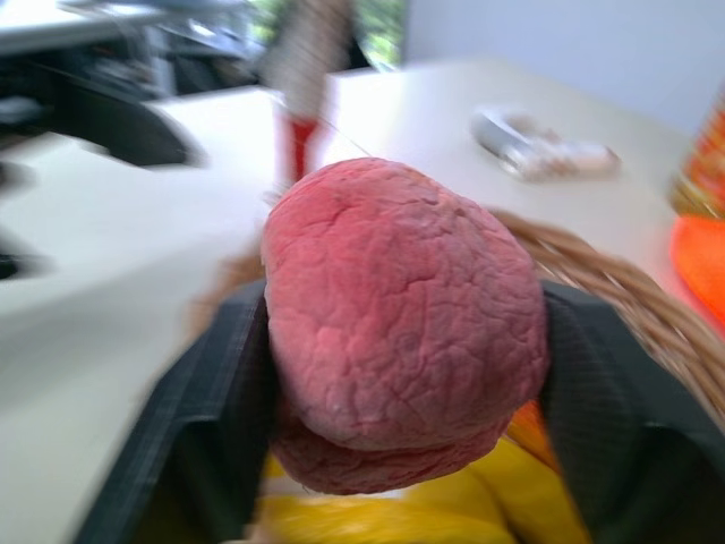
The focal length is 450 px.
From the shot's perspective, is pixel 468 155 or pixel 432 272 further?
pixel 468 155

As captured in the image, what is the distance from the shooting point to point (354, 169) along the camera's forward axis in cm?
8.5

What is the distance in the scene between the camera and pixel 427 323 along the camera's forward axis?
0.221ft

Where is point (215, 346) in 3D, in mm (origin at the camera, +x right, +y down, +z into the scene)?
(-21, 11, 67)

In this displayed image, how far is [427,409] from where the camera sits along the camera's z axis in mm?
65

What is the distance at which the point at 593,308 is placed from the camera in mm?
73

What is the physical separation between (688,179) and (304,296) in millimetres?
436

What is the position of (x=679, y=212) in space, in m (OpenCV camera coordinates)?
(0.286, -0.052, 0.391)

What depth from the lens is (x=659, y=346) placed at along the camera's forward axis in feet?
0.58

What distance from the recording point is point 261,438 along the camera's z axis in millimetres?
71

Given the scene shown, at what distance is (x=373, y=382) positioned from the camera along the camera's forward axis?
2.53 inches

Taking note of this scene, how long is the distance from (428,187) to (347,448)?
0.162 ft

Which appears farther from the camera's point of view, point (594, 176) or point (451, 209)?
point (594, 176)

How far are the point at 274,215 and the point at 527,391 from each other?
0.06 meters

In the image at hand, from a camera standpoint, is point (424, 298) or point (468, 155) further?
point (468, 155)

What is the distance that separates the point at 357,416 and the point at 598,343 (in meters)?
0.04

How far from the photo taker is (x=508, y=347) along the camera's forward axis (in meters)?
0.07

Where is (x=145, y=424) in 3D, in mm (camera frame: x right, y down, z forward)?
(-29, 21, 60)

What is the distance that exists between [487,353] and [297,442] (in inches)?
1.45

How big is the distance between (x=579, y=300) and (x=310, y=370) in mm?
46

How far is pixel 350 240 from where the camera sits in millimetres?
74
